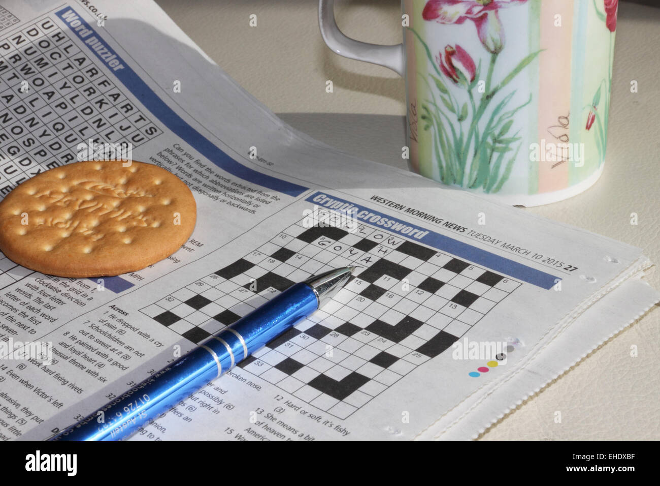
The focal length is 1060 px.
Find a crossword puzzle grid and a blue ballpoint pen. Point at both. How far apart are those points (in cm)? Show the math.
Crossword puzzle grid: pixel (352, 323), depth ≈ 36.8 cm
Blue ballpoint pen: pixel (206, 362), depth ≈ 34.2 cm
Difference in the image plane ≈ 4.9 cm
Depth difference = 36.8 − 34.2 = 2.6 cm
Straight-line distance = √(difference in the image plane² + depth difference²) = √(4.9² + 2.6²) = 5.5 cm
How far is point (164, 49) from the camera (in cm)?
50.8
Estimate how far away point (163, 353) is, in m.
0.359
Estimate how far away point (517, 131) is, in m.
0.407
